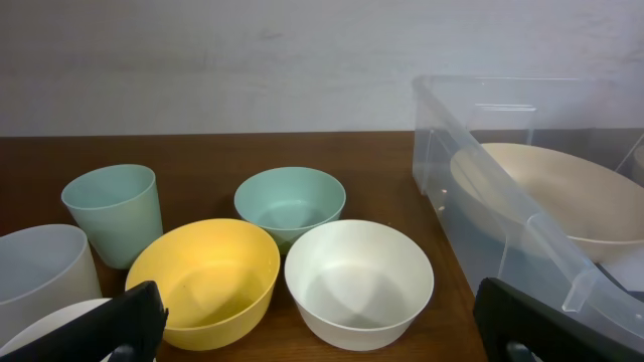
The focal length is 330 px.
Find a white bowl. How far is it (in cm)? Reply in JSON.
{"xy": [358, 273], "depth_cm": 31.8}
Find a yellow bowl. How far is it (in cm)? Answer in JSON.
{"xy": [211, 261], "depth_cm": 32.2}
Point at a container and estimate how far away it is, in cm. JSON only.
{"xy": [571, 116], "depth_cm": 45.4}
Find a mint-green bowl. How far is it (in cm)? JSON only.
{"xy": [292, 197], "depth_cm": 41.6}
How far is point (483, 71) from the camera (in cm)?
58.4
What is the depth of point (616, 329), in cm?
14.0
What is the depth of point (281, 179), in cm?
40.3
